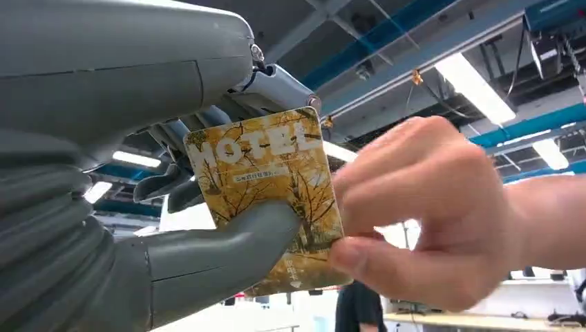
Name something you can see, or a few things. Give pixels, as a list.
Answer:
- yellow card [269, 173]

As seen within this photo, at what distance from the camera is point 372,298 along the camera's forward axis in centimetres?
154.6
